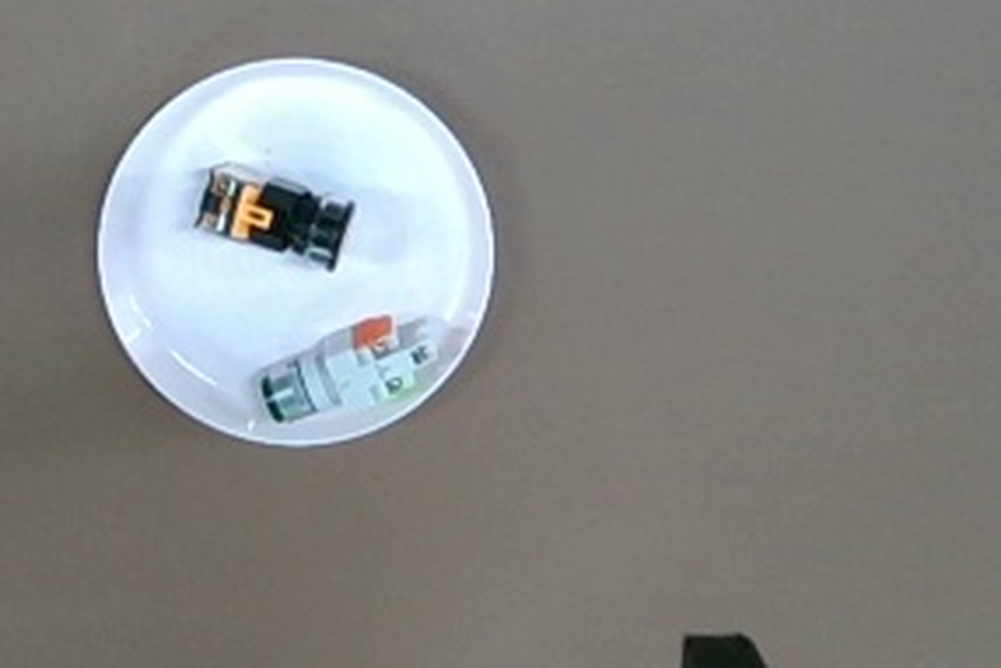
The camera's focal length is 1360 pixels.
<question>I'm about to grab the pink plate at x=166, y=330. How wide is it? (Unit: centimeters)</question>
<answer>18.6 cm.</answer>
